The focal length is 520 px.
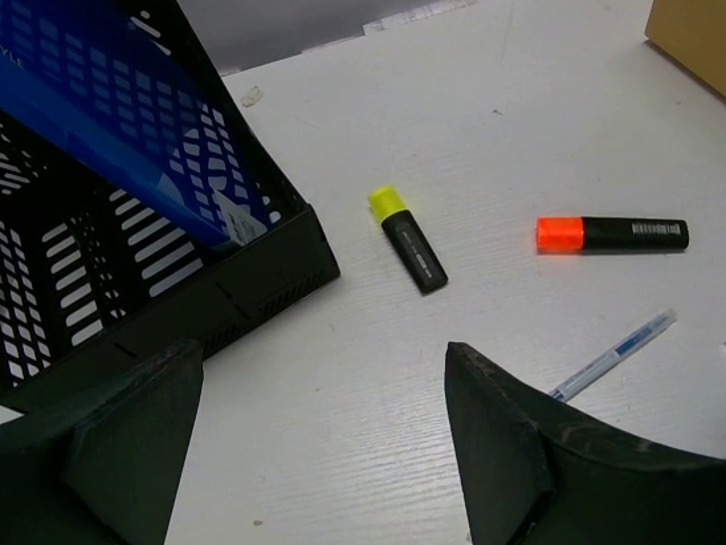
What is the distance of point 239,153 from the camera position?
519 mm

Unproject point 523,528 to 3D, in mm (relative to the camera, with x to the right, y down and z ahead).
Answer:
(26, 42, 84)

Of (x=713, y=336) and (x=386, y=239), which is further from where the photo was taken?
(x=386, y=239)

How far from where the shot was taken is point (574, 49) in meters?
0.523

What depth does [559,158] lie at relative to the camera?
18.12 inches

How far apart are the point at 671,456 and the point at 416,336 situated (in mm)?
333

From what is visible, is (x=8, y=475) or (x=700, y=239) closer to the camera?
(x=8, y=475)

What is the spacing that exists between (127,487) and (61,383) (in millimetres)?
304

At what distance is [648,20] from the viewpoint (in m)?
0.490

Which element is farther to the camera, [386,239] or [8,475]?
[386,239]

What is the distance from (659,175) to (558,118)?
10.1 cm

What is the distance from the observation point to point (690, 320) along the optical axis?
0.368 m

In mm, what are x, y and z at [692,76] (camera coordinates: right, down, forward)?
(291, -173, 477)

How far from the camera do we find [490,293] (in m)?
0.407

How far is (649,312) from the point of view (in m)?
0.376

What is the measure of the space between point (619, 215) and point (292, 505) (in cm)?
33.3

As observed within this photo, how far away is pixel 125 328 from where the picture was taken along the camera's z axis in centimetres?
34.4
